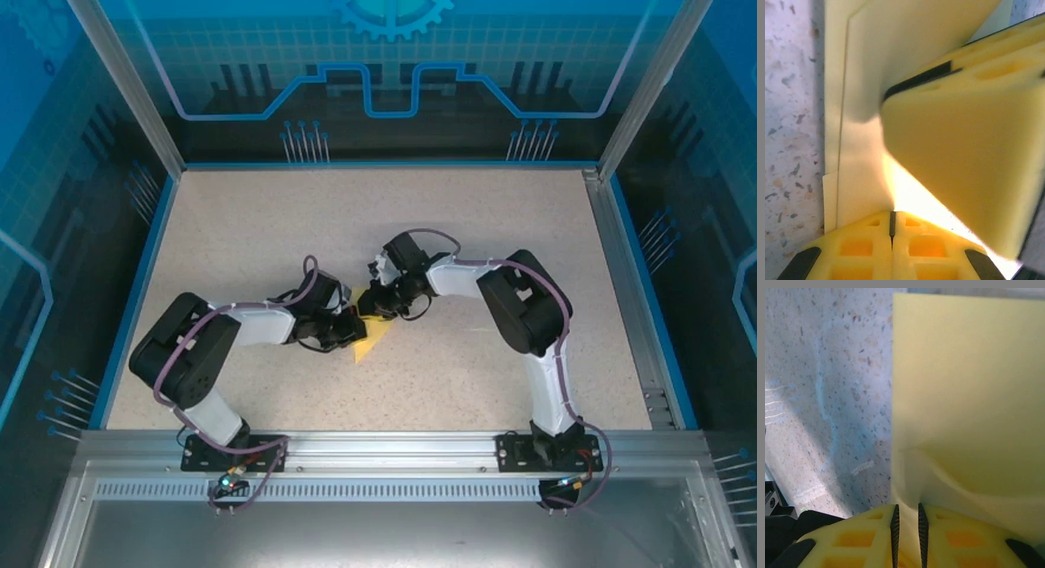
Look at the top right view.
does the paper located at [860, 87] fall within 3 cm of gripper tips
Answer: No
